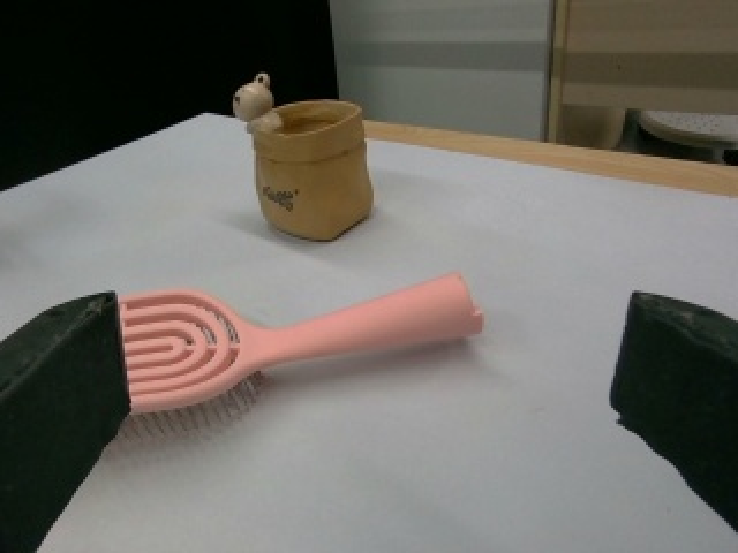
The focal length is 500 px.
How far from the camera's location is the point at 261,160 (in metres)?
0.327

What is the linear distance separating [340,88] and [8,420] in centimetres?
175.8

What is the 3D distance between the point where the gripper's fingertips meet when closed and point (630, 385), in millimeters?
53

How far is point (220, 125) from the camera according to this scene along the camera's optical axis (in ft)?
2.074

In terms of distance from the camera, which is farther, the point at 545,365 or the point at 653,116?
the point at 653,116

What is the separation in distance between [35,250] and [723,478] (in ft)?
1.494

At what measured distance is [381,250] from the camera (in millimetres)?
324

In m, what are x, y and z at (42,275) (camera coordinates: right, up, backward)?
(-0.244, 0.001, -0.352)

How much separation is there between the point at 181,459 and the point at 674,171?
40.7cm

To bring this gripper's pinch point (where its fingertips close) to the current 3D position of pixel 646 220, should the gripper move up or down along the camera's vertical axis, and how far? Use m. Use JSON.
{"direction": "up", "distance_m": 0.041}

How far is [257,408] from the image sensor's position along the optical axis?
0.222 metres

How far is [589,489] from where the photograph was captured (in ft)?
0.576

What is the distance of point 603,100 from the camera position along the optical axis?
1.370 m

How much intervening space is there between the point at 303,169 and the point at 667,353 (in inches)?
10.33

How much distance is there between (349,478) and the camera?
18.8cm

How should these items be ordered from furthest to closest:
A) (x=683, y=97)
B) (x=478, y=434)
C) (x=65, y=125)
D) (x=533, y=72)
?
(x=533, y=72), (x=683, y=97), (x=65, y=125), (x=478, y=434)

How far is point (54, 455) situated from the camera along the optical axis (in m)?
0.066

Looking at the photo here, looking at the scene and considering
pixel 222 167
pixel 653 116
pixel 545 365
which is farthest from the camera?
pixel 653 116

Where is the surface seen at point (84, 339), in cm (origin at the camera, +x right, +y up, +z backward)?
(-4.4, -1.0, -7.3)

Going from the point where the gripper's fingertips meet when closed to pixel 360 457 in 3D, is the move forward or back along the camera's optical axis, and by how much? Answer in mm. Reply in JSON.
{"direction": "forward", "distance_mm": 83}

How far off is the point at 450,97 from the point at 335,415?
147.9cm

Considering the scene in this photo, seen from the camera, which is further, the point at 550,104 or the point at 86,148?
the point at 550,104

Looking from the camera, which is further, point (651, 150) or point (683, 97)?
point (651, 150)

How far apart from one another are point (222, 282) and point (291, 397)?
0.389ft

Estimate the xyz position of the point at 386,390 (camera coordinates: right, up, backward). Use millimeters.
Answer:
(7, -50, -223)

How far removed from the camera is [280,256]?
332 mm

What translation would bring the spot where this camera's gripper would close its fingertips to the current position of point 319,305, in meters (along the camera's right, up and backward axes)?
(-0.027, -0.010, -0.170)
